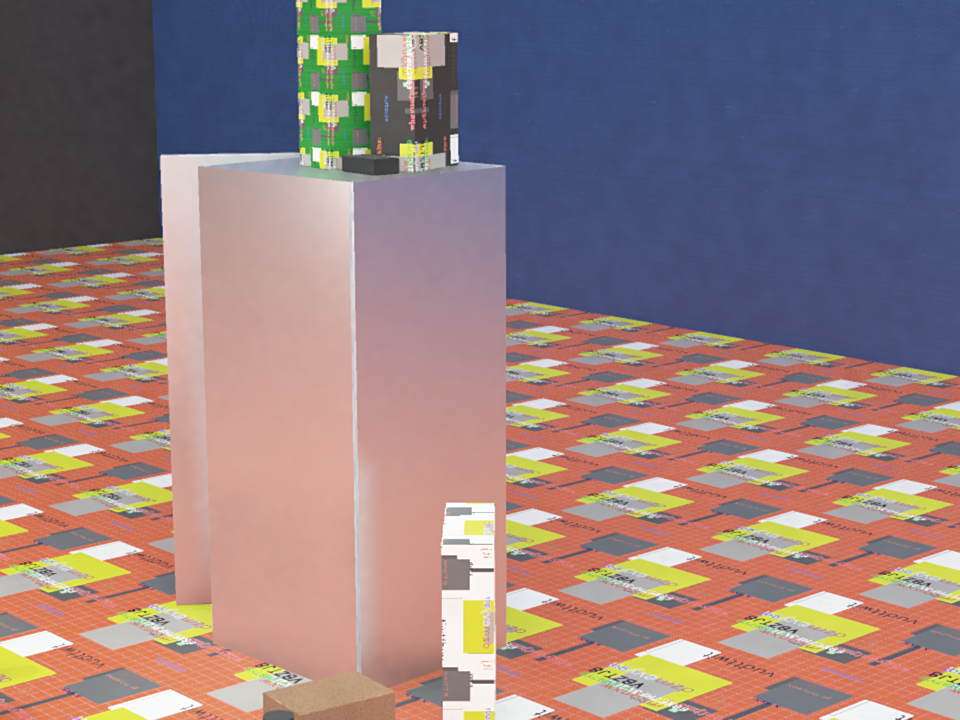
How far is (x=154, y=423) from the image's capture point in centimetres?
363.2

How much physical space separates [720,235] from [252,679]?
236.7 cm

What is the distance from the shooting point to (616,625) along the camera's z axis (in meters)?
2.502

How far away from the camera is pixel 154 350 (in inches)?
170.52

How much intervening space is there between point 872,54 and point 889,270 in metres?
0.447

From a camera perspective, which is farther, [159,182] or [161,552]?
[159,182]

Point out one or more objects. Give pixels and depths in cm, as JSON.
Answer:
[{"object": "box", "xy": [414, 98], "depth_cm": 223.2}]

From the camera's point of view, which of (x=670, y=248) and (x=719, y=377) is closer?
(x=719, y=377)

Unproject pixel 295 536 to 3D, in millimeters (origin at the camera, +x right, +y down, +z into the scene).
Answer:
(-215, 205, 2298)

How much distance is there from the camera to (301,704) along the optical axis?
201.6 centimetres

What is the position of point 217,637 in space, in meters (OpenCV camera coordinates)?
(-0.324, 0.342, 2.434)

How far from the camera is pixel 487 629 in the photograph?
6.778 feet

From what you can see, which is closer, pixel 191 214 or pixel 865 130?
pixel 191 214

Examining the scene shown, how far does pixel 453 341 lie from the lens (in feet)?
7.510

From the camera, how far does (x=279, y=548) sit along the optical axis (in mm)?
2322

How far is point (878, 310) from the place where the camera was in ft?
13.599

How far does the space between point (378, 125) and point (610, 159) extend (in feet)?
8.044

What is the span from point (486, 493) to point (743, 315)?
215.7cm
